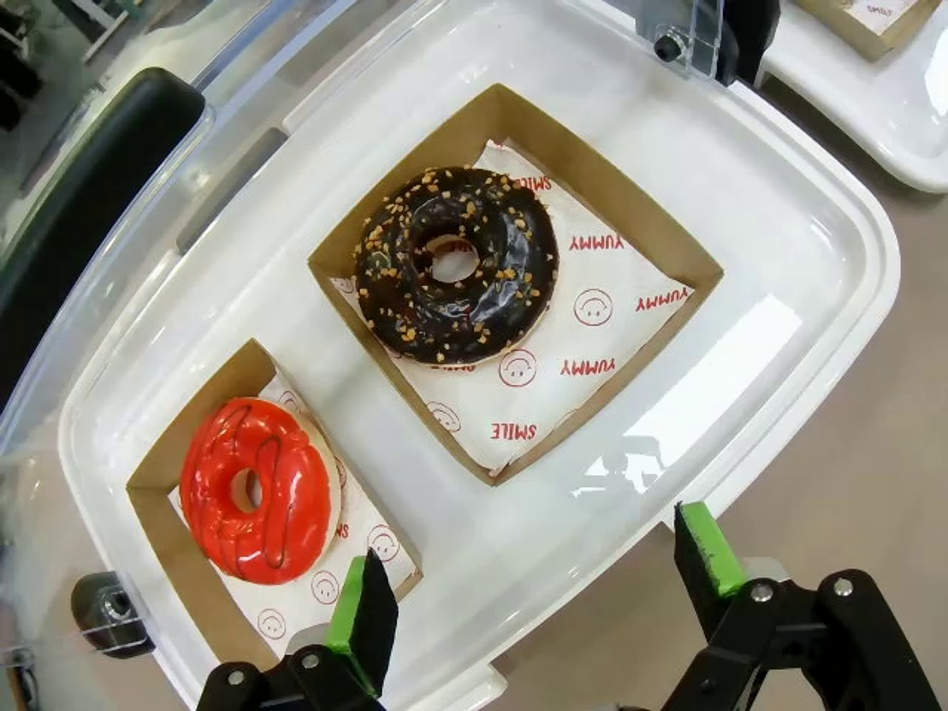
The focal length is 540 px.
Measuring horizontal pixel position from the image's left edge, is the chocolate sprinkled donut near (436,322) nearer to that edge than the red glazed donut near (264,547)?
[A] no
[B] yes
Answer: A
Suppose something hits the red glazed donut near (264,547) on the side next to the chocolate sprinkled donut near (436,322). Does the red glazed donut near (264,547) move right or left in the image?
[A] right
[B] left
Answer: B
